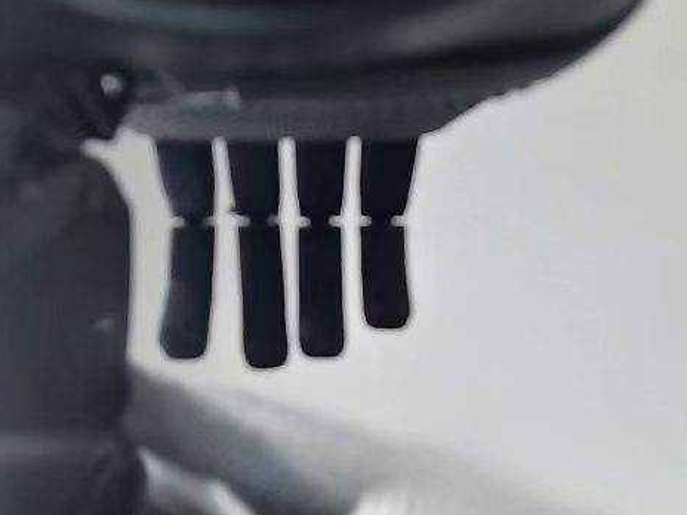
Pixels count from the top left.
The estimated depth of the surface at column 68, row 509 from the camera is 6.7 centimeters.
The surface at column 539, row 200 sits 51.3 centimeters from the camera.
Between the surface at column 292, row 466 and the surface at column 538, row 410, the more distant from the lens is the surface at column 538, row 410.
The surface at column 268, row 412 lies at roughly 9.5 centimeters from the camera.
